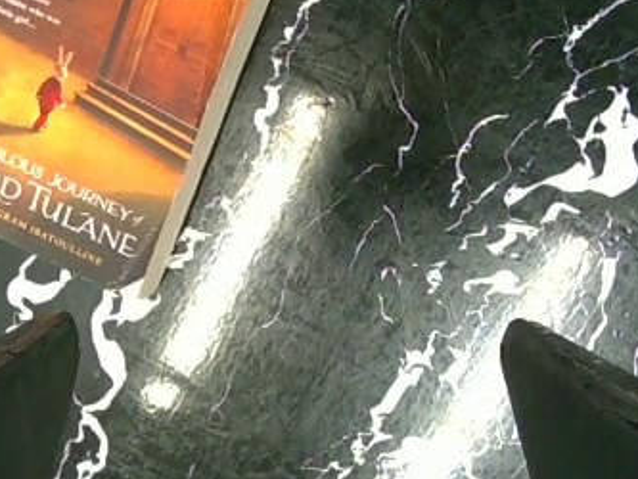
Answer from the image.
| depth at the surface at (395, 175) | 0.29 meters |
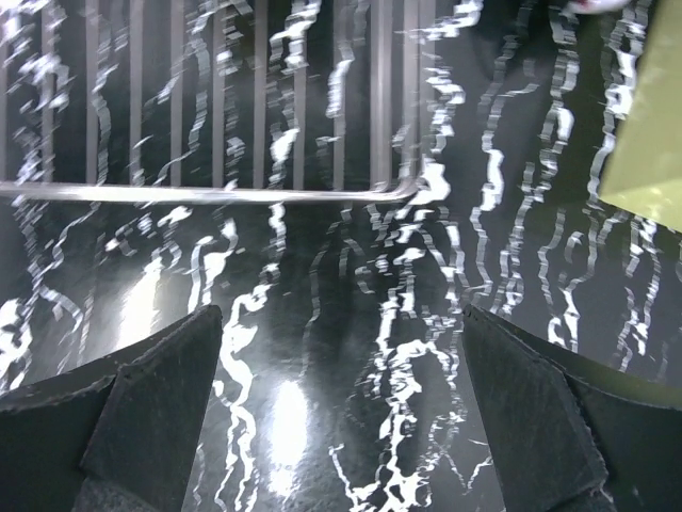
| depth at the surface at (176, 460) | 0.11 meters |
